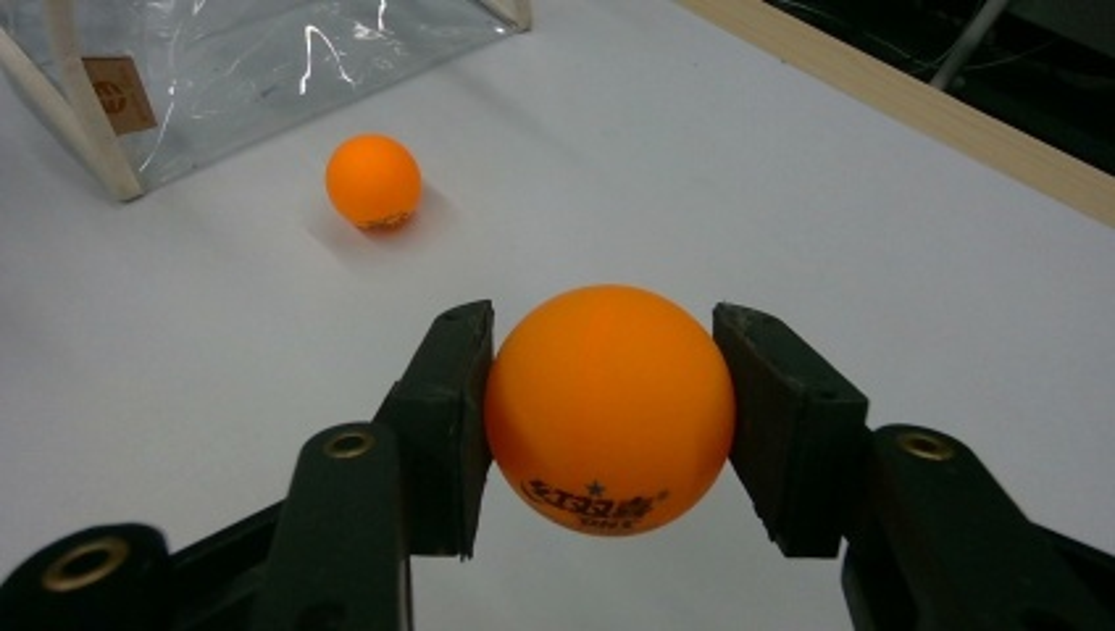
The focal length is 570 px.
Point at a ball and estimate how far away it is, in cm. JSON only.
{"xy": [374, 177], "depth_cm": 23.2}
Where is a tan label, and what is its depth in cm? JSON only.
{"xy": [114, 77], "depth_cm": 23.9}
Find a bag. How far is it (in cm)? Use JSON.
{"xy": [161, 82], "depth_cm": 30.6}
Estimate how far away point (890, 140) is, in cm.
32.2
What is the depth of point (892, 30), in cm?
157.9
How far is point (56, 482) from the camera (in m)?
0.188
